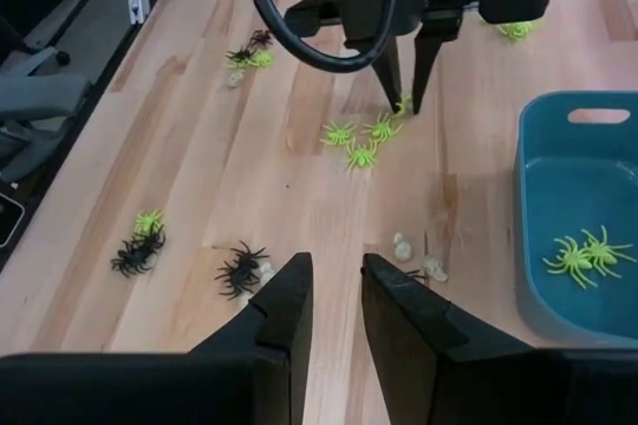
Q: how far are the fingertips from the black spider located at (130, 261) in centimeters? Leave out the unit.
25.7
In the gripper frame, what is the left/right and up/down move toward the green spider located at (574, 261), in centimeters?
right by 15.7 and down by 5.9
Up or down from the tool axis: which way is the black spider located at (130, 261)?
down
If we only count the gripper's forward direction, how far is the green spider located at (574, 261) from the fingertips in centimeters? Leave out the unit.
11.7
